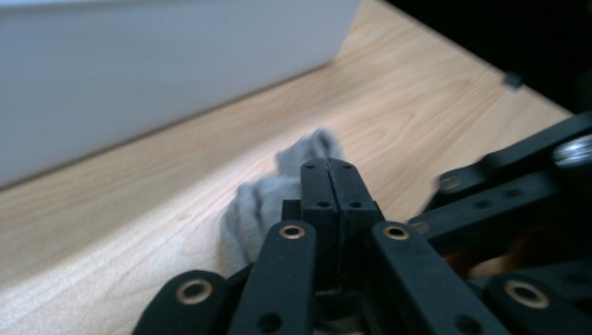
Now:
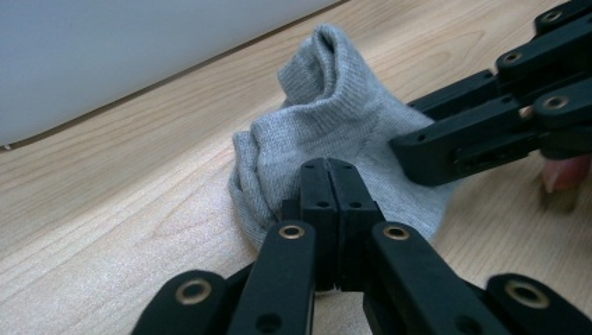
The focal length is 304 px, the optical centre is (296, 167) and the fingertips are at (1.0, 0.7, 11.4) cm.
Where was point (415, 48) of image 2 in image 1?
[358, 123]
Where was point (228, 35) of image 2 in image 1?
[194, 104]
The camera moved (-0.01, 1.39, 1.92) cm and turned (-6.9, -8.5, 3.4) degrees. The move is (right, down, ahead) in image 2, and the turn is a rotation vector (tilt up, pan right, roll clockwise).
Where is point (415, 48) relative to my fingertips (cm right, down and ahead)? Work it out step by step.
Same point in image 1: (358, 123)
Lens distortion: small
With the camera's turn undone = (358, 123) rotated by (6.9, 8.5, -3.4) degrees = (405, 77)
Parallax in y = 77 − 48 = 29 px
Pixels from centre = 77 − 167 = -90 px
Depth = (focal length × move down − pixels from centre × move ahead) ÷ parallax = (304 × 1.39 − (-90) × 1.92) ÷ 29 = (422.56 − (-172.8)) ÷ 29 = 595.36 ÷ 29 = 20.5 cm
Right of the camera = (x − centre x) × depth ÷ focal length = (415 − 296) × 20.5 ÷ 304 = 8.0 cm
Down from the camera = (y − centre y) × depth ÷ focal length = (48 − 167) × 20.5 ÷ 304 = -8.0 cm
Offset = (right, down, depth) − fingertips = (8.0, -8.0, 20.5) − (1.0, 0.7, 11.4) = (7.0, -8.7, 9.1) cm
Would closing now pinch that exact spot? no
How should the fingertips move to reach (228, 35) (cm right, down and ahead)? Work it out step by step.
Same point in image 1: (194, 104)
Lens distortion: small
With the camera's turn undone = (194, 104) rotated by (6.9, 8.5, -3.4) degrees = (235, 73)
Parallax in y = 73 − 35 = 38 px
Pixels from centre = 73 − 167 = -94 px
Depth = (focal length × move down − pixels from centre × move ahead) ÷ parallax = (304 × 1.39 − (-94) × 1.92) ÷ 38 = (422.56 − (-180.48)) ÷ 38 = 603.04 ÷ 38 = 15.9 cm
Right of the camera = (x − centre x) × depth ÷ focal length = (228 − 296) × 15.9 ÷ 304 = -3.6 cm
Down from the camera = (y − centre y) × depth ÷ focal length = (35 − 167) × 15.9 ÷ 304 = -6.9 cm
Offset = (right, down, depth) − fingertips = (-3.6, -6.9, 15.9) − (1.0, 0.7, 11.4) = (-4.6, -7.6, 4.5) cm
Would closing now pinch that exact spot? no
